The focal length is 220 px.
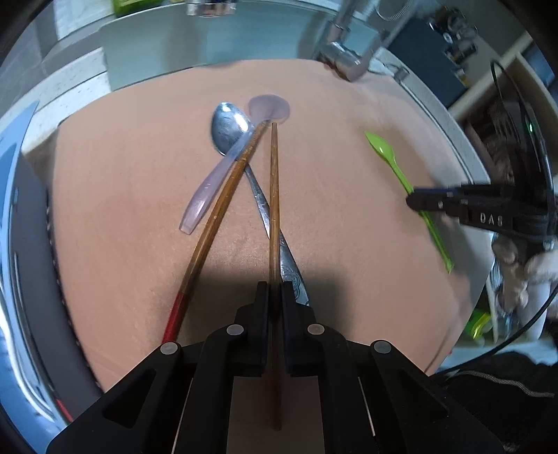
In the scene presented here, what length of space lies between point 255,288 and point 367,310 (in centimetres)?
8.3

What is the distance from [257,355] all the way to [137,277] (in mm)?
93

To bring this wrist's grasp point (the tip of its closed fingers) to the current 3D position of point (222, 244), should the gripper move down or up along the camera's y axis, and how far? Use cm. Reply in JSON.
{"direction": "up", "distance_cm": 2.7}

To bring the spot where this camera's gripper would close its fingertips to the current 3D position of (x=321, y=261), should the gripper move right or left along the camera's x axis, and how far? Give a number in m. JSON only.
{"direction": "right", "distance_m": 0.031}

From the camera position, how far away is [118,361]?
3.61 inches

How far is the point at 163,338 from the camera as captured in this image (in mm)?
102

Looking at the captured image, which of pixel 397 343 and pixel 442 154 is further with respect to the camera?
pixel 442 154

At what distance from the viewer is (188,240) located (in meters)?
0.12

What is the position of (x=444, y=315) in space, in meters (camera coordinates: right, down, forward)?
(0.171, 0.085, 0.156)

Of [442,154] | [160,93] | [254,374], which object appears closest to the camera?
[254,374]

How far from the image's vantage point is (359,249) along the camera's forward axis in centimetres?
15.2

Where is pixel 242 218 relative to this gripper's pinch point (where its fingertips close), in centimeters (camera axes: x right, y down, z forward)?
(-2.1, -4.3, 0.7)

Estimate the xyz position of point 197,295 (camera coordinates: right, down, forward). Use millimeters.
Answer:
(-45, 37, 116)

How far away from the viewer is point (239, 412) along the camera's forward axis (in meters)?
0.10

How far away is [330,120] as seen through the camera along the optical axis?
19.1 centimetres

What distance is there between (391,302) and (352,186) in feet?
0.33

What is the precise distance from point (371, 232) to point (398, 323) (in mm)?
79

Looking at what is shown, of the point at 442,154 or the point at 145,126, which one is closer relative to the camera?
the point at 145,126

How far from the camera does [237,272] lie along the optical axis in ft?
0.41

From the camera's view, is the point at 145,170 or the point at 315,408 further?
the point at 145,170

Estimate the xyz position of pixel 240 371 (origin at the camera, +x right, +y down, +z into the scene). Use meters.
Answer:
(-0.012, 0.048, 0.062)

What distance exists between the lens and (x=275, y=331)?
0.12 metres

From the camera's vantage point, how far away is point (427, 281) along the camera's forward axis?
6.35 inches

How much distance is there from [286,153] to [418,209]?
0.14 metres

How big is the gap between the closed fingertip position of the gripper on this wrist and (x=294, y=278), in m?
0.01

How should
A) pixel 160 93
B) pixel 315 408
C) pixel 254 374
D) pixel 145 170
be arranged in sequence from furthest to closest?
pixel 160 93, pixel 145 170, pixel 315 408, pixel 254 374

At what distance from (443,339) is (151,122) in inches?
13.59
